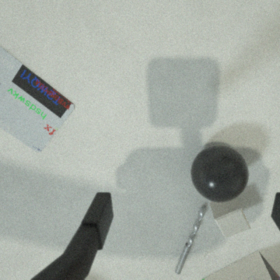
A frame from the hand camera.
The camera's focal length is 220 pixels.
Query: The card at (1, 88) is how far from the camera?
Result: 17.5 centimeters.
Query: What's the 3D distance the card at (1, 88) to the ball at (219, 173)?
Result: 16.8 centimeters.
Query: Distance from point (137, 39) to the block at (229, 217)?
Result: 15.2 centimeters.
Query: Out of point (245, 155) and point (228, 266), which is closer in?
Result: Point (245, 155).
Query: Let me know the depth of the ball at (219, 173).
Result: 13.6 centimeters.
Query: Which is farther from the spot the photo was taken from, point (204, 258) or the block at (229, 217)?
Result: Point (204, 258).
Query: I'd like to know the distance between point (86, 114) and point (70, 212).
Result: 9.9 centimeters.
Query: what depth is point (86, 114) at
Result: 17.5 centimeters.
